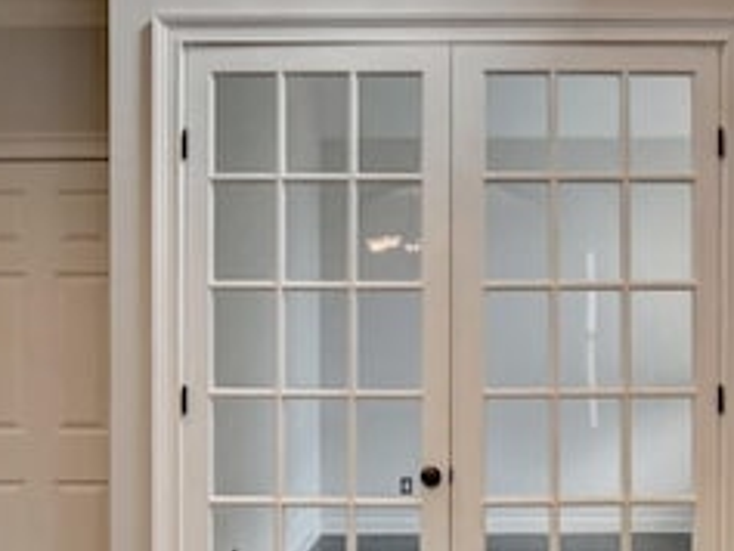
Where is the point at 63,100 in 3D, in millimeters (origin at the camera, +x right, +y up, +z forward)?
(-1121, 639, 3759)

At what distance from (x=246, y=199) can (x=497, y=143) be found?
0.82 metres

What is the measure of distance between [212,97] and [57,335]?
1.14m

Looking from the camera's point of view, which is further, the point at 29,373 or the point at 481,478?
the point at 29,373

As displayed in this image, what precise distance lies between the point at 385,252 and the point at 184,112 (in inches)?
30.5

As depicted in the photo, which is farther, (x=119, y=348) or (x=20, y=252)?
(x=20, y=252)

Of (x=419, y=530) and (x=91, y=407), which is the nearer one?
(x=419, y=530)

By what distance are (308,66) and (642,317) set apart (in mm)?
1323

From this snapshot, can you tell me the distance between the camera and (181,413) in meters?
3.11

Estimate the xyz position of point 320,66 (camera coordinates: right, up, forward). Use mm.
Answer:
(-143, 654, 3184)

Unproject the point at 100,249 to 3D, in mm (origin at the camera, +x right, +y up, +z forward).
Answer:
(-986, 90, 3723)

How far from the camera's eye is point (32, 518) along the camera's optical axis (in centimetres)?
365

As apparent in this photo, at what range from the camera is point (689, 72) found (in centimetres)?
312

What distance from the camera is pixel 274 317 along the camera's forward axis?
315 centimetres

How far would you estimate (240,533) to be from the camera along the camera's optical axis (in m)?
3.13

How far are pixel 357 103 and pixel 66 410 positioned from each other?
159 centimetres

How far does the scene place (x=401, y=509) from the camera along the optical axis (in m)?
3.07

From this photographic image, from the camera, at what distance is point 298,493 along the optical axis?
3101 mm

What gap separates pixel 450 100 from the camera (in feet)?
10.3

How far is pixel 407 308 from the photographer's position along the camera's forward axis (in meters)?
3.12

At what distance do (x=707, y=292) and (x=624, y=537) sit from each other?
2.67ft
